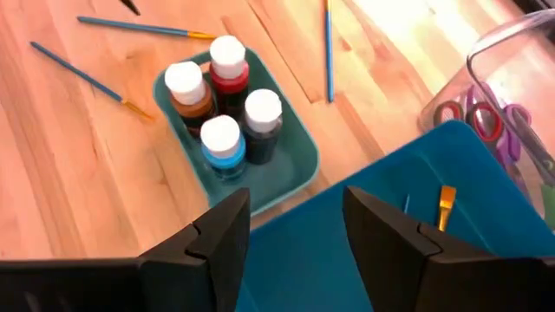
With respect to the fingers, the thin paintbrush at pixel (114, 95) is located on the left.
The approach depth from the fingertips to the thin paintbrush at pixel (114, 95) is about 20.9 cm.
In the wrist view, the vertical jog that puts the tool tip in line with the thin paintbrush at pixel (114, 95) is 0.8 cm up.
